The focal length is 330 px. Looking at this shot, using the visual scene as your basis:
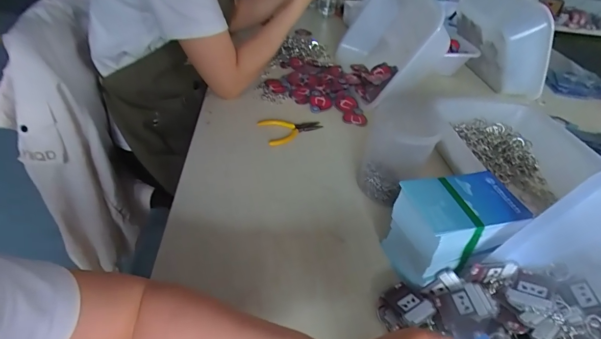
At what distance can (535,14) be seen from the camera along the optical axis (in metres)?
0.741

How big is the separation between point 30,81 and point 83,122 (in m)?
0.106

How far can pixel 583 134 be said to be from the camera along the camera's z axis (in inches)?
30.59

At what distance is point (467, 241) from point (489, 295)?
0.059 m

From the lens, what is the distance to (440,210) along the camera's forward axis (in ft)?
1.220

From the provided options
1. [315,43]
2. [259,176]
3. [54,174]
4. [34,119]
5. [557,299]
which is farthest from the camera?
[315,43]

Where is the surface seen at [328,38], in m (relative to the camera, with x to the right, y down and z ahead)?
(0.097, -0.461, 1.155)

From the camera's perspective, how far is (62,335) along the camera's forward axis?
0.228 metres

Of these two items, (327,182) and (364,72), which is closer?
(327,182)

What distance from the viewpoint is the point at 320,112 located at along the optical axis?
27.49 inches

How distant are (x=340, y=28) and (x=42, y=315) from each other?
110.7 centimetres

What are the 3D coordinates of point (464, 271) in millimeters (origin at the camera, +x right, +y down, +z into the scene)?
(200, 125, 400)

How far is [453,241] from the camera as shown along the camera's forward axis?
36.6 centimetres

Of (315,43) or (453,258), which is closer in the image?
(453,258)

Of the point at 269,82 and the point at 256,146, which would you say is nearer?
the point at 256,146

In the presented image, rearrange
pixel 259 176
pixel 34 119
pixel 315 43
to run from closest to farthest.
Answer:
pixel 259 176, pixel 34 119, pixel 315 43

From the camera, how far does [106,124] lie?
76.3 centimetres

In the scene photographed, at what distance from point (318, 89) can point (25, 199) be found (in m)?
0.669

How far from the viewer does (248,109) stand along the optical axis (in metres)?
0.658

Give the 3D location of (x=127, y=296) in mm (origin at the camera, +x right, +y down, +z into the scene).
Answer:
(-149, 110, 283)

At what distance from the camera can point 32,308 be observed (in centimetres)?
20.8

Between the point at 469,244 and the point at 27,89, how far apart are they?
777 mm
